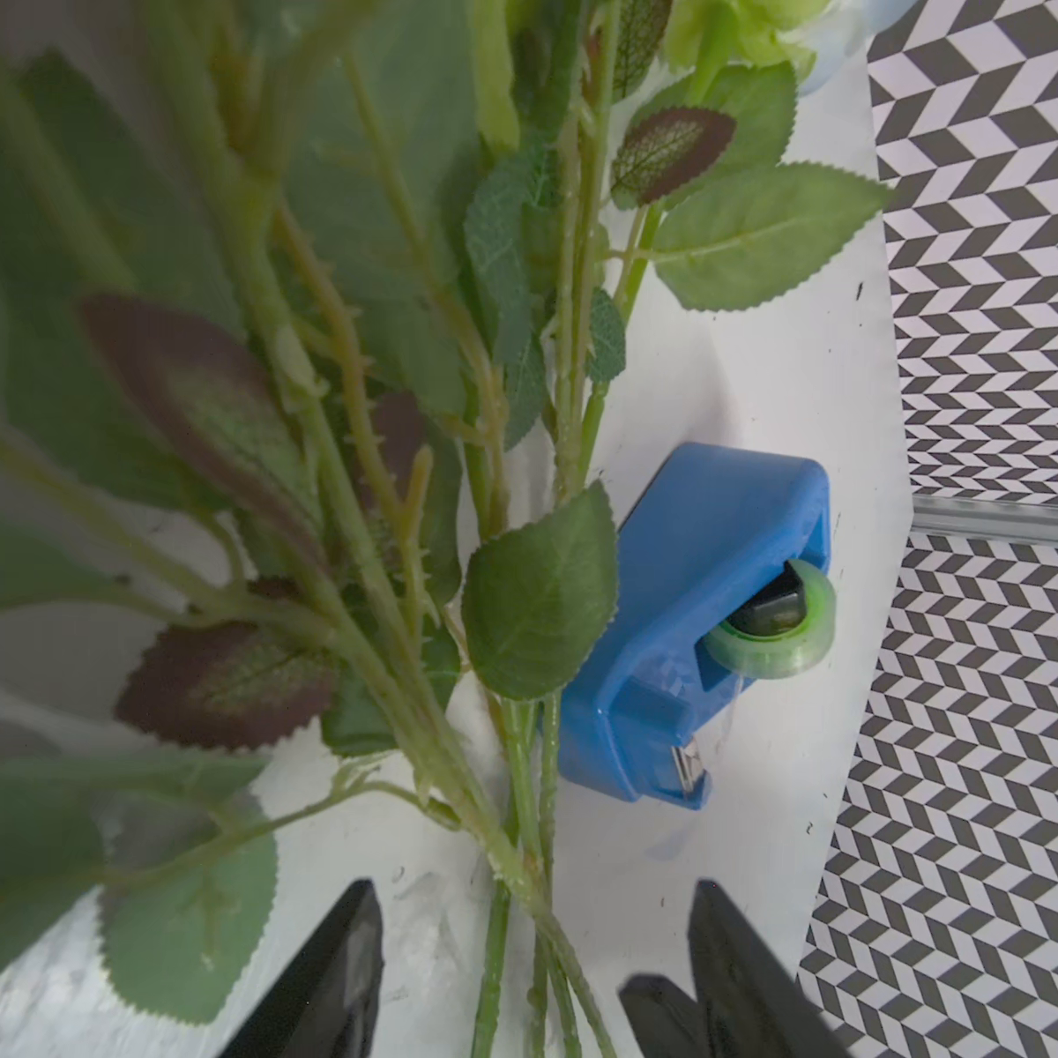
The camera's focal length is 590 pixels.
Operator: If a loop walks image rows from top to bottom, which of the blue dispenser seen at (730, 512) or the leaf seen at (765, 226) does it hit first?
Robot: the leaf
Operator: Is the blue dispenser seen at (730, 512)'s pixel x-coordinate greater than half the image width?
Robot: yes
